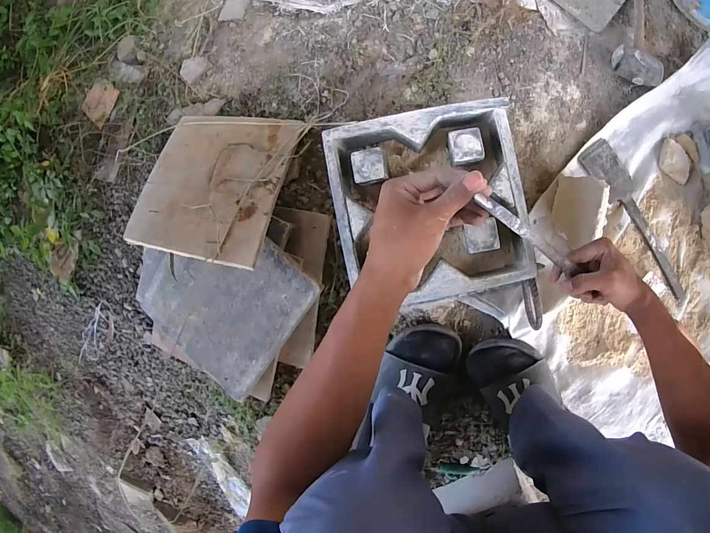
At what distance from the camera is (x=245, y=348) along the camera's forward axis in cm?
56.8

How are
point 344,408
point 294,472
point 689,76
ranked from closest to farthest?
point 294,472 < point 344,408 < point 689,76

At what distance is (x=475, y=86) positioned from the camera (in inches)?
21.09

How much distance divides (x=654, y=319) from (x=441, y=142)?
362 millimetres

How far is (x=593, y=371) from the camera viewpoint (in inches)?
20.96

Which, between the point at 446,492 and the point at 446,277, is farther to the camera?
the point at 446,492

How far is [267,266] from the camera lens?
549mm

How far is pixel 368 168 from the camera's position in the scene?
44.5cm

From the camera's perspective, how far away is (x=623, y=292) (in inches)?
14.06

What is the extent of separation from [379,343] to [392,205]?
129 millimetres

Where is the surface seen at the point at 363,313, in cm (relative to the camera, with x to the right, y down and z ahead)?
(0.7, 4.1, 32.8)

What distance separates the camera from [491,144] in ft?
1.557

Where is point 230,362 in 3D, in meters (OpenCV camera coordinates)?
(-0.203, 0.152, 0.573)

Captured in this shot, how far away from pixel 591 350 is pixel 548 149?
1.136 feet

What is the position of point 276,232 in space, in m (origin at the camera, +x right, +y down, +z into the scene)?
(-0.116, -0.049, 0.552)

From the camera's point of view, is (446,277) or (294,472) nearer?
(294,472)

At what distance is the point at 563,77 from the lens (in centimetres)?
50.3

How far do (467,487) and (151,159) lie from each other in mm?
830

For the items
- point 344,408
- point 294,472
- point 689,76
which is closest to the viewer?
point 294,472

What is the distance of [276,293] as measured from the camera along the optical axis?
0.551 metres

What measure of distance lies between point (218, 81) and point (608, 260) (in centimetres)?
69.7

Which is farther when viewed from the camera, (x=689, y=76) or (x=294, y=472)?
(x=689, y=76)

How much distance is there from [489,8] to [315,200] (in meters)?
0.439
